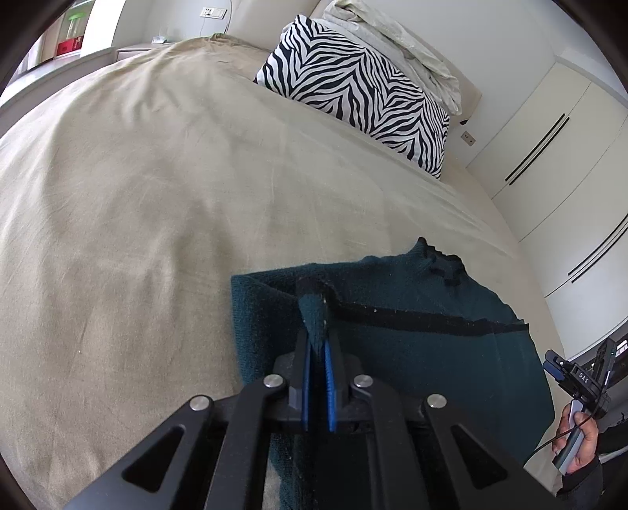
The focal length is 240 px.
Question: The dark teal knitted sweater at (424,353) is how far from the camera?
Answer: 179 millimeters

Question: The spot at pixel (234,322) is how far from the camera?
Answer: 126 millimeters

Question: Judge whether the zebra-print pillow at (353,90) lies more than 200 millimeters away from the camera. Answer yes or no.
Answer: Yes

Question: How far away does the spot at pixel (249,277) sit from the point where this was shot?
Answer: 141 millimeters

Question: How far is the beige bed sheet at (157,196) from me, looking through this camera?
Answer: 149 millimeters

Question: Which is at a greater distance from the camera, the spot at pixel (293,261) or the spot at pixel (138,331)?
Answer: The spot at pixel (293,261)

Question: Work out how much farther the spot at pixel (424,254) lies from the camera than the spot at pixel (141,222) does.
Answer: 124 millimeters

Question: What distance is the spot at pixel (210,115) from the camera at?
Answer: 247 millimeters

